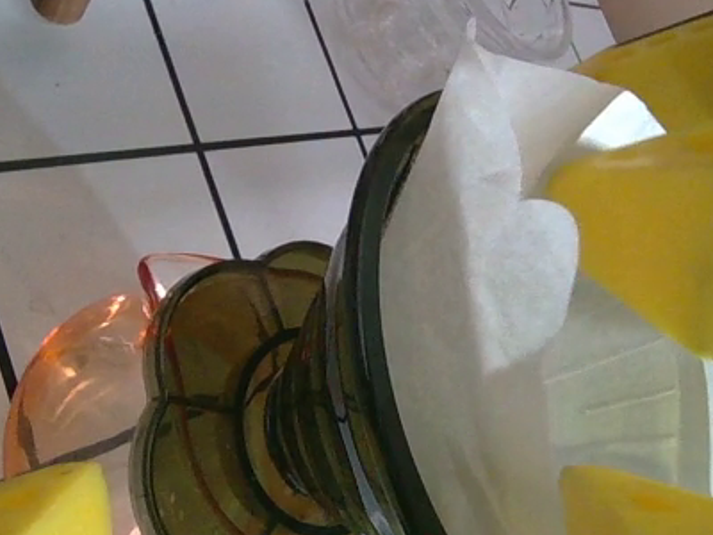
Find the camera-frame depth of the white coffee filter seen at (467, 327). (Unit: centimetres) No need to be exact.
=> 9 centimeters
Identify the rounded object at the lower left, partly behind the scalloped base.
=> It is a transparent, orange-pink tinted rounded object that looks like a cup or another dripper.
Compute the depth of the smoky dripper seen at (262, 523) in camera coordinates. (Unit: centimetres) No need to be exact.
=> 15 centimeters
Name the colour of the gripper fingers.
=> Yellow.
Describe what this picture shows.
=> A close-up wrist-camera view shows yellow gripper fingers around a dark olive-tinted coffee dripper holding a white paper filter, with clear and orange-tinted transparent items on a white tiled surface behind it.
